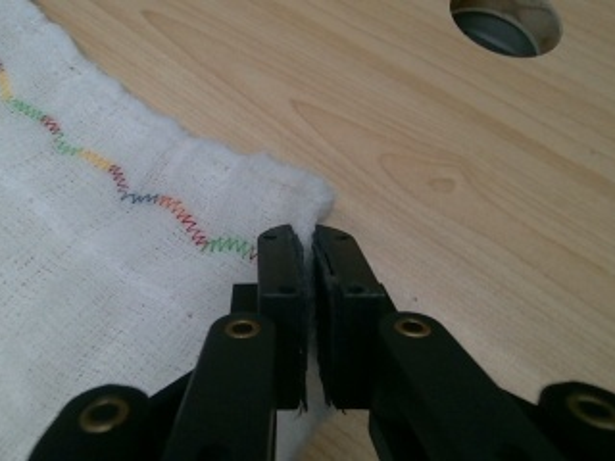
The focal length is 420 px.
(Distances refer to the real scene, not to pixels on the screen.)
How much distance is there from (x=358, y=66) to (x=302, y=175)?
7.1 centimetres

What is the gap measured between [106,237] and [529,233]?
5.36 inches

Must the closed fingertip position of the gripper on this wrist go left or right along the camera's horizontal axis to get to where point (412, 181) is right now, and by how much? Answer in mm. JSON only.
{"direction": "right", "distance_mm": 38}

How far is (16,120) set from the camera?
13.3 centimetres

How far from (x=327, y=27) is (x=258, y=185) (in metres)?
0.096

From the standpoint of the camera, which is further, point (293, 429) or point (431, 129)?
point (431, 129)

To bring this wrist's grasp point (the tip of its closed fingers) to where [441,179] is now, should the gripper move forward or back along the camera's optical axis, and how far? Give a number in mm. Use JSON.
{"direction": "forward", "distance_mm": 41}

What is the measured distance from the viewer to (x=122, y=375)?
90 millimetres

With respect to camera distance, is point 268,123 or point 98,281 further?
point 268,123

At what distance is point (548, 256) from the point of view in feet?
0.482

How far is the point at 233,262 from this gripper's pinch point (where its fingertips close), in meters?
0.018

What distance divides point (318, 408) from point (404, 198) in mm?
81

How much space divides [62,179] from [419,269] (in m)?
0.115

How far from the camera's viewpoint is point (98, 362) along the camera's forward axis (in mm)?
90

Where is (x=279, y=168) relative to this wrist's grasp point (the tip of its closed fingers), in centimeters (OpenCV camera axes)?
(-0.7, -2.5, 1.4)

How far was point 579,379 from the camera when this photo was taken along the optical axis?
13.2 cm

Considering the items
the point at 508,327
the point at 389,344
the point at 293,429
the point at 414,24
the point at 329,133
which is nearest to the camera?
the point at 389,344

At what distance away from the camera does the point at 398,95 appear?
16.8cm

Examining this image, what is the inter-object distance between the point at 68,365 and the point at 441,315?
10.4 cm

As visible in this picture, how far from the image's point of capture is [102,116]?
0.455ft

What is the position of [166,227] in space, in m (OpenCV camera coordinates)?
(-0.040, -0.001, 0.114)

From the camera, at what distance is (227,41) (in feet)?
0.550

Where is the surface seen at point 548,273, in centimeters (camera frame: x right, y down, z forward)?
(7.8, 1.4, 14.4)

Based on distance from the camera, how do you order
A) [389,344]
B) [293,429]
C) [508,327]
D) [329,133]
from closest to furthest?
[389,344] < [293,429] < [508,327] < [329,133]

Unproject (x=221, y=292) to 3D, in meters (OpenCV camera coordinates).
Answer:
(-0.021, 0.015, 0.102)

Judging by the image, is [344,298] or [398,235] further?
[398,235]

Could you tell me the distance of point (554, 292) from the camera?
0.464 ft
